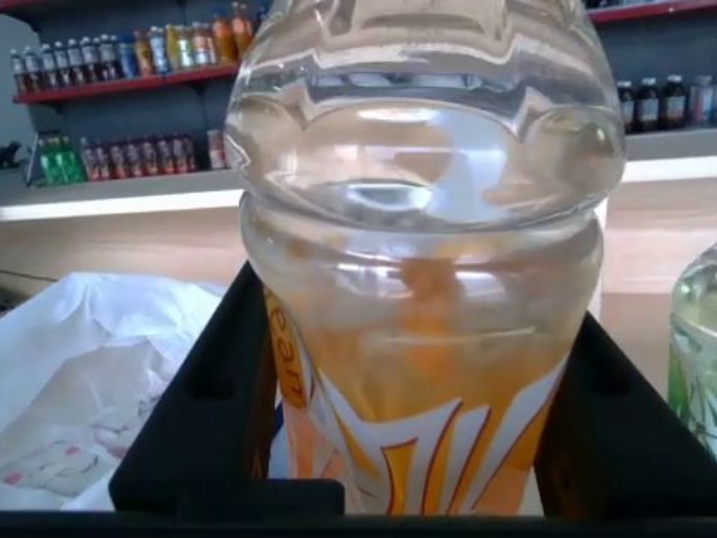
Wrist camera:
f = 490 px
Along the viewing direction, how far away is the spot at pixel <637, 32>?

1754 mm

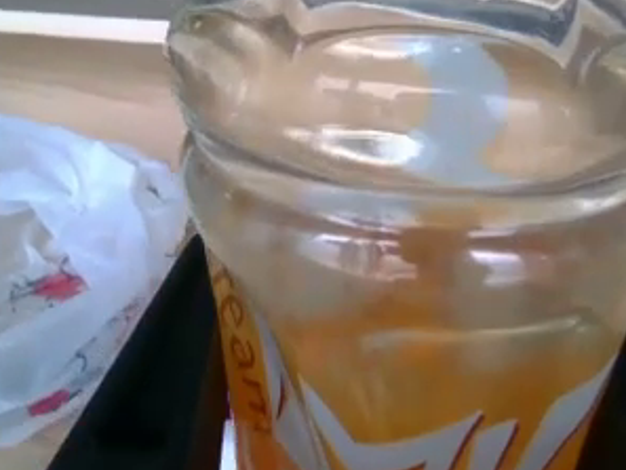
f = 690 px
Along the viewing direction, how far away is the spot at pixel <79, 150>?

580 mm

